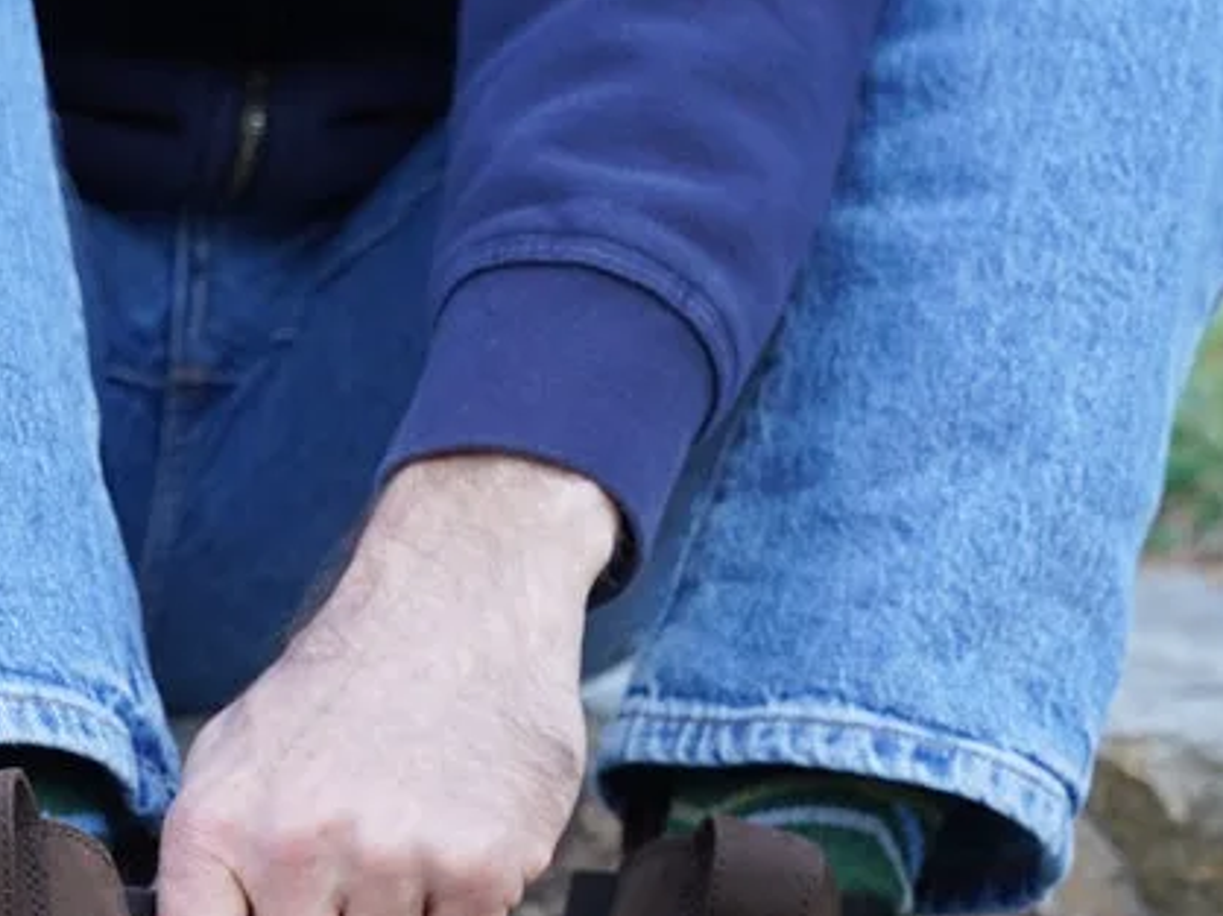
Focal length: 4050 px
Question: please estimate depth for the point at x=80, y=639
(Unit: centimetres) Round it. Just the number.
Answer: 111

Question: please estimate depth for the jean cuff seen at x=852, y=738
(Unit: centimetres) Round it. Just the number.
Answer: 116

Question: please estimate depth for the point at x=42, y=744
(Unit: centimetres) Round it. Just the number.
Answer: 110

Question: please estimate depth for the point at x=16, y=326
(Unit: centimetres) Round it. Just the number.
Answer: 114

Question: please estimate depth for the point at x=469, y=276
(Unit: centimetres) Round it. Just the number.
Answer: 113

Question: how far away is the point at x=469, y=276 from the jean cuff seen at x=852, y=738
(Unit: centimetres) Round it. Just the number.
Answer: 17

